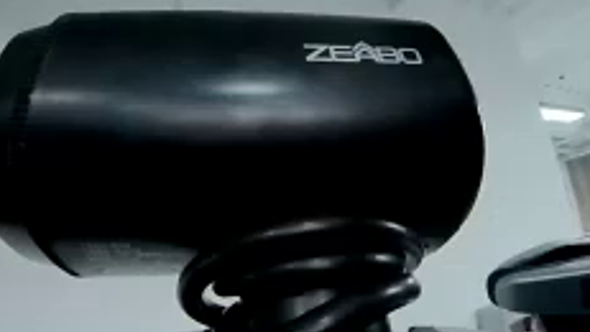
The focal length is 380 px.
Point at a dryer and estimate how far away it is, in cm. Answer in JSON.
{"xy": [231, 144], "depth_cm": 9.3}
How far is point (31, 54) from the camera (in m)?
0.09
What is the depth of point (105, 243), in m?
0.09
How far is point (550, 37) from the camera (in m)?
2.22
